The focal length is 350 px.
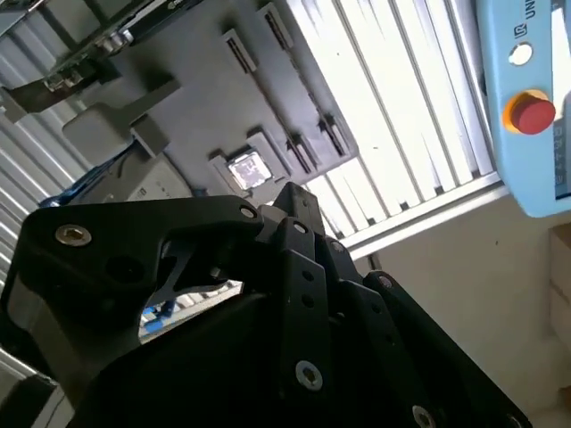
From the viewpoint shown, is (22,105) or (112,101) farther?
(112,101)

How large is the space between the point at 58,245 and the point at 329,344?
5.7cm

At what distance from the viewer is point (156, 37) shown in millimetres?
300

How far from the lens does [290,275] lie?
0.286ft

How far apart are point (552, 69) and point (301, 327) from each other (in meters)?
0.338

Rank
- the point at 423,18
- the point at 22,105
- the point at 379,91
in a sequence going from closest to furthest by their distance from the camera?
the point at 22,105
the point at 423,18
the point at 379,91

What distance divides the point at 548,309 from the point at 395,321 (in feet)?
6.125

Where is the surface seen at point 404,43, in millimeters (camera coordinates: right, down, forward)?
(105, -149, 306)

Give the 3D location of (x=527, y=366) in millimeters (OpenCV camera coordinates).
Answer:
(1221, 773, 1755)

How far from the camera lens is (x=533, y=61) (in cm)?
28.2

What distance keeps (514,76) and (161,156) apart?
32.0 cm

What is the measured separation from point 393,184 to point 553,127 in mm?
149

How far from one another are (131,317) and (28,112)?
0.215 metres

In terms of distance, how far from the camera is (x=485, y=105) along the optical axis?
1.087ft

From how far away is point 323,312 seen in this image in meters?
0.080

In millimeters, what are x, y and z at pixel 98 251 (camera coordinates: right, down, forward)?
(-38, 8, 71)

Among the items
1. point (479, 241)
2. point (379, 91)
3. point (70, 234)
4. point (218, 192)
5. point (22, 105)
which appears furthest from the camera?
point (479, 241)

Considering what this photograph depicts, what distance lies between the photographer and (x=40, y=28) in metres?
0.305

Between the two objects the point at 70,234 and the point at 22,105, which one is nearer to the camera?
the point at 70,234

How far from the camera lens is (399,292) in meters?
0.110

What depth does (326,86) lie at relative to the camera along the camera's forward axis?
32.1 centimetres

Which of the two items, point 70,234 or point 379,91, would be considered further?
point 379,91

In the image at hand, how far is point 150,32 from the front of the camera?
9.78 inches
